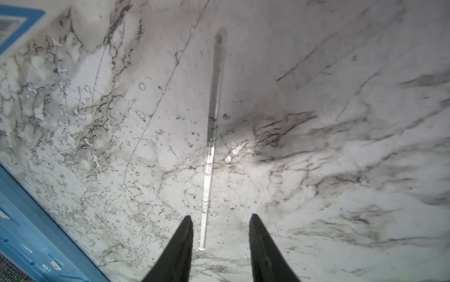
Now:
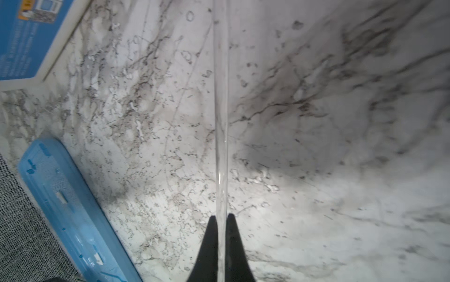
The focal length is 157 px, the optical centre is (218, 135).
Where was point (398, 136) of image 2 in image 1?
[284, 191]
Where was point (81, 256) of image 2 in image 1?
[32, 263]
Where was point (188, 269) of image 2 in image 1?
[151, 267]
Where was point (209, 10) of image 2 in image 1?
[159, 87]
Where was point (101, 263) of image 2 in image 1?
[59, 268]
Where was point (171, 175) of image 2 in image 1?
[131, 199]
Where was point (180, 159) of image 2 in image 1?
[139, 189]
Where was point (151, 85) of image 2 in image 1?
[106, 129]
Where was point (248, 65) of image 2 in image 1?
[192, 133]
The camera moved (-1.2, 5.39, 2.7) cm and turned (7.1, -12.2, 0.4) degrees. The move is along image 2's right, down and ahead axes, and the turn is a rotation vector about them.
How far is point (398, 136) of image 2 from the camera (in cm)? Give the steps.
Same point in image 1: (284, 191)
Lens distortion: small
Corrected for the turn = (284, 191) rotated by (-7.1, 12.2, -0.4) degrees = (334, 223)
Shift in y = 223 − 136 = 87 px
Pixels from centre = 223 − 135 = 88 px
Depth = (focal length × move down − pixels from centre × move ahead) ÷ shift = (157 × 5.39 − 88 × 2.7) ÷ 87 = (846.23 − 237.6) ÷ 87 = 608.63 ÷ 87 = 7.0 cm
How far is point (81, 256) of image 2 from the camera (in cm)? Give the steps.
Same point in image 1: (32, 263)
Lens distortion: small, but non-square pixels can throw off triangulation
Depth by eye ≈ 37.9 cm
